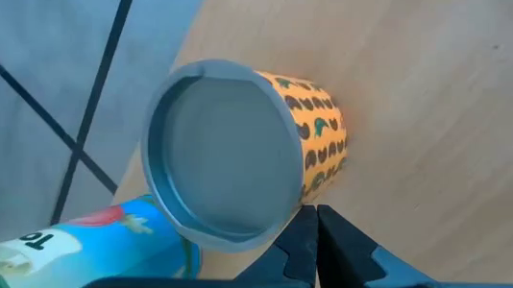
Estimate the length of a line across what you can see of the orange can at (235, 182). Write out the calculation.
Actual span ≈ 6.7 cm
Edges: (219, 249), (263, 72)
Apparent span = sqrt((263 - 219)^2 + (249 - 72)^2) = 182 px
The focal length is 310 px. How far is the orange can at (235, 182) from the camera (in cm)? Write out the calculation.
Distance from the camera = focal length * actual span / apparent span = 310 * 6.7 / 182 = 11.4 cm
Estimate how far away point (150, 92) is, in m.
1.505
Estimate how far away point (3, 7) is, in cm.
189.3
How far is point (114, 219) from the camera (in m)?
0.159
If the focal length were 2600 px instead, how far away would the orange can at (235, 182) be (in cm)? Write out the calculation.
Distance from the camera = focal length * actual span / apparent span = 2600 * 6.7 / 182 = 95.7 cm
